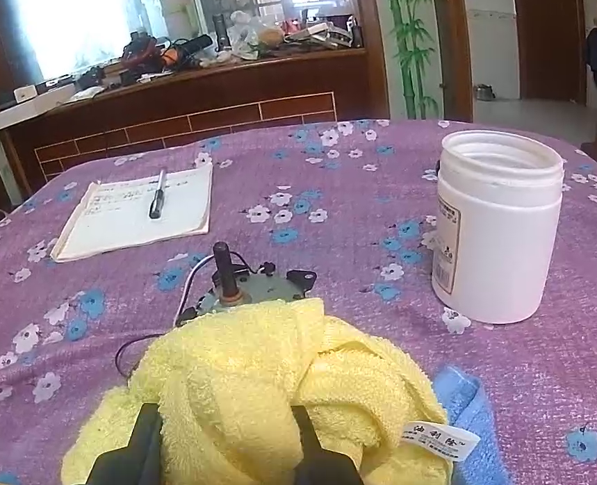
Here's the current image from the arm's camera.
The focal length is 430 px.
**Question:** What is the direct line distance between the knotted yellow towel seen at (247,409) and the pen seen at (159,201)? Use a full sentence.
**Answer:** Going straight from the knotted yellow towel seen at (247,409) to the pen seen at (159,201) covers 16.7in.

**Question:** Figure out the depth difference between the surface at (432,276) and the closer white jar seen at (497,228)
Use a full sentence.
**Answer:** Behind the white jar seen at (497,228), at a greater camera distance, sits the surface at (432,276), by 2.7in.

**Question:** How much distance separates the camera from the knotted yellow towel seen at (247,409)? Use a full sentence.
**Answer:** The z-distance from the camera to the knotted yellow towel seen at (247,409) is 3.5in.

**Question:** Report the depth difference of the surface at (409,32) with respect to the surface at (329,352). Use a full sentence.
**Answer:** The surface at (409,32) sits deeper in the scene than the surface at (329,352), by 41.6in.

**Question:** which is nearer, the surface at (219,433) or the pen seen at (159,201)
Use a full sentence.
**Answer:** Of the surface at (219,433) and the pen seen at (159,201), the lower depth value goes to the surface at (219,433).

